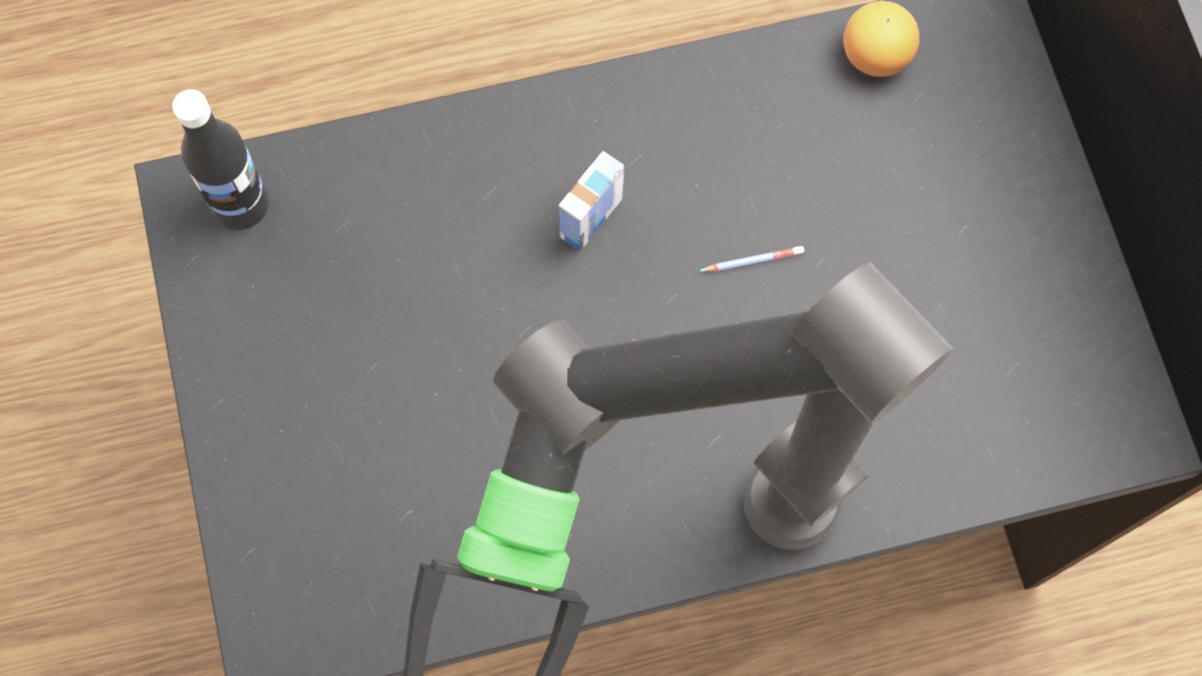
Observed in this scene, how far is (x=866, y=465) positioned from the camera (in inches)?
63.06

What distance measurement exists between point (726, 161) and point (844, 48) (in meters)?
0.19

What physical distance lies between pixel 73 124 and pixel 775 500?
56.58 inches

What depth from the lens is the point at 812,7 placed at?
8.327 feet

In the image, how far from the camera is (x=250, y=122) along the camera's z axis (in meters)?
2.46

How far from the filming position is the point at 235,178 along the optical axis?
1562 mm

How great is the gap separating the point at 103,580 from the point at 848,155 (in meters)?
1.22

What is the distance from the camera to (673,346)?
109.2 centimetres

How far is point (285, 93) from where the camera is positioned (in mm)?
2478

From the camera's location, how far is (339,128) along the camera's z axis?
1708 mm

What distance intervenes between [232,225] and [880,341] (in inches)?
34.33

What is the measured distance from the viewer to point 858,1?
8.341 ft

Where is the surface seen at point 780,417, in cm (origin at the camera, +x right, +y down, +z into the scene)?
(18.1, 8.0, 161.6)

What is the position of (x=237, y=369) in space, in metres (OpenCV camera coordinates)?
(-0.369, 0.032, 1.623)

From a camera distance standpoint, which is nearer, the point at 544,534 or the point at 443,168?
the point at 544,534

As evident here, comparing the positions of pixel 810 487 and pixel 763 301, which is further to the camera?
pixel 763 301

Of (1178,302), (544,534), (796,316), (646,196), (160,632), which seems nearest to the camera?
(796,316)
